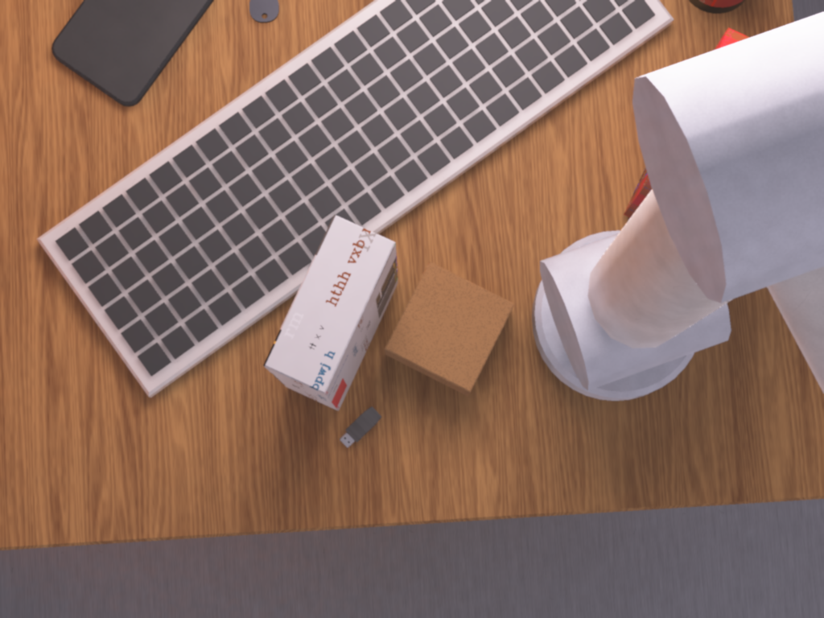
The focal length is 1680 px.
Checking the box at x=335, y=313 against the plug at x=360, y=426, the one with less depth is the box.
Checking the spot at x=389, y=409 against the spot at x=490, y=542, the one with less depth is the spot at x=389, y=409.
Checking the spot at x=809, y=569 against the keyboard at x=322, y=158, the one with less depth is the keyboard at x=322, y=158.
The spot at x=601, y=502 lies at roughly 111.5 centimeters from the camera.
